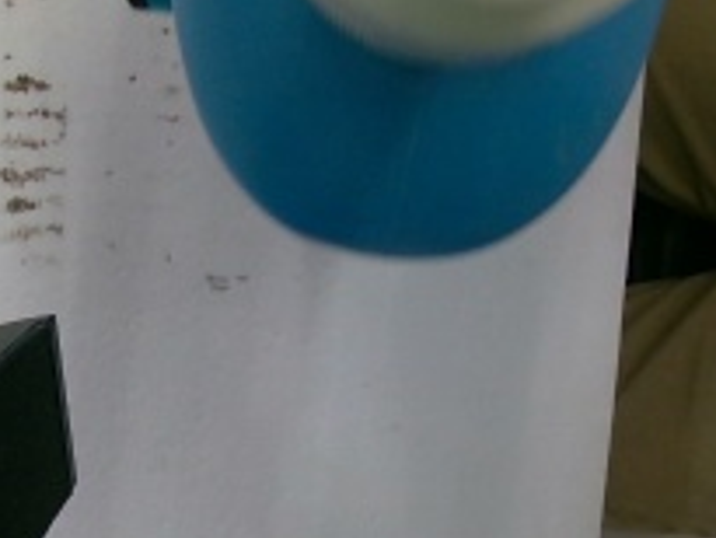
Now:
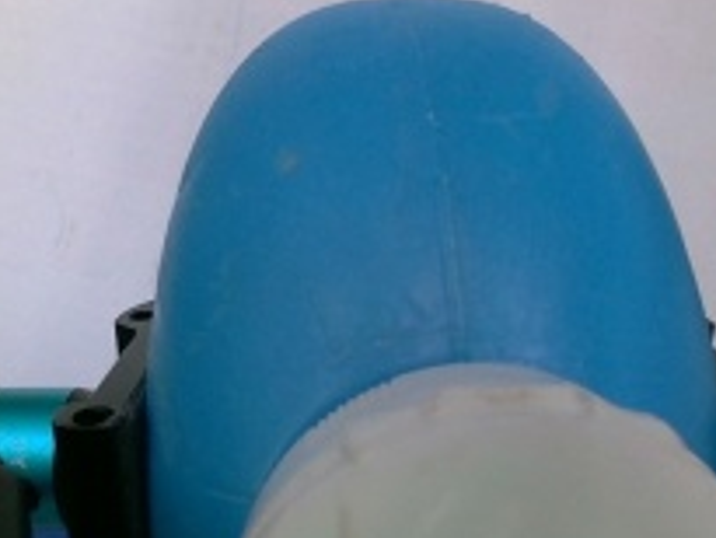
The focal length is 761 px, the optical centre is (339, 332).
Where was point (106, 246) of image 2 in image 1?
out of view
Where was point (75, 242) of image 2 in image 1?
out of view
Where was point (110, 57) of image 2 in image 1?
out of view
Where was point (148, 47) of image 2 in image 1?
out of view
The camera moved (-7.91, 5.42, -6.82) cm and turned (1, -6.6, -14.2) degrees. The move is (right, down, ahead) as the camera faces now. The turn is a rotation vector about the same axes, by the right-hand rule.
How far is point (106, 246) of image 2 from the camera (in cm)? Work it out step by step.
Match in image 1: out of view, so can't triangulate
Estimated depth ≈ 38.7 cm
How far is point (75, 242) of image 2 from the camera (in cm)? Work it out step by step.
Match in image 1: out of view, so can't triangulate
Estimated depth ≈ 38.8 cm
